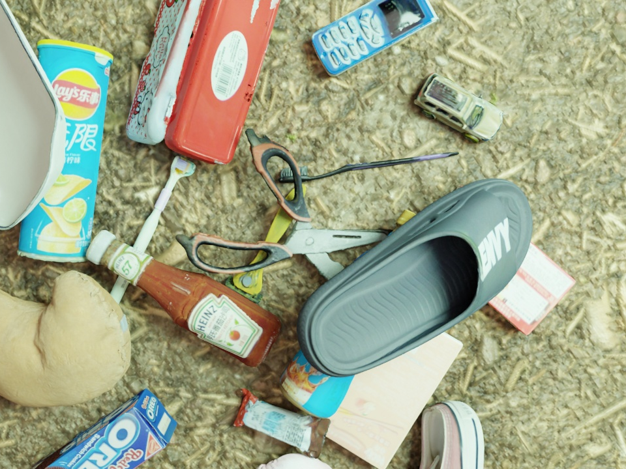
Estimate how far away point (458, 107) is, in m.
0.588
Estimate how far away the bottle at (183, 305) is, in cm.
60.4
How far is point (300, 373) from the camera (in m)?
0.560
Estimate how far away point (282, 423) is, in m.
0.607
